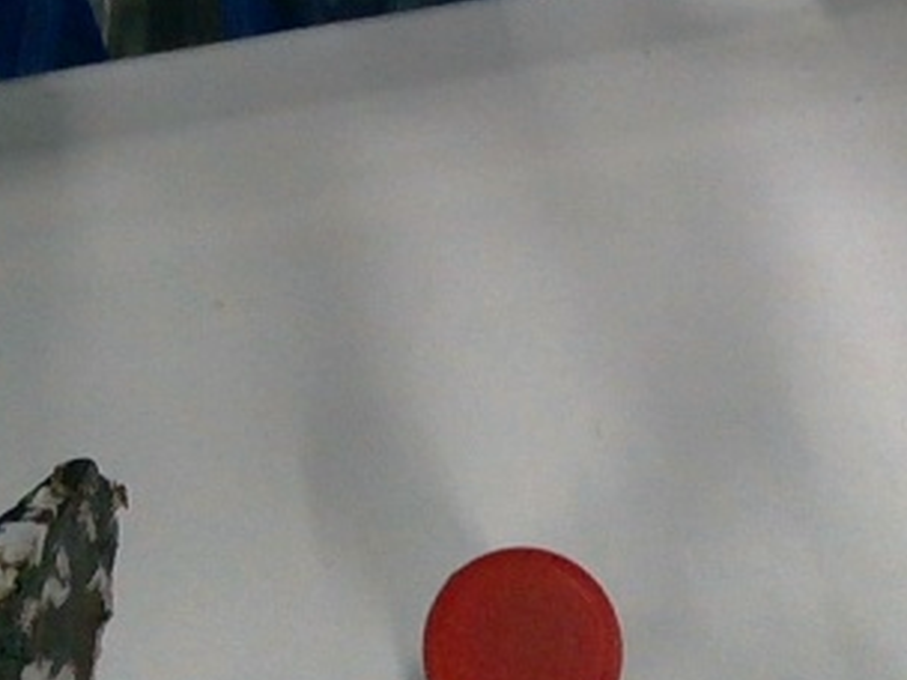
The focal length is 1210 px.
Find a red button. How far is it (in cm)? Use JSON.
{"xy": [520, 630], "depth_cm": 22.7}
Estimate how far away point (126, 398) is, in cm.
34.2
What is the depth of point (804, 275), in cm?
35.6
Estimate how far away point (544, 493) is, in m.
0.32
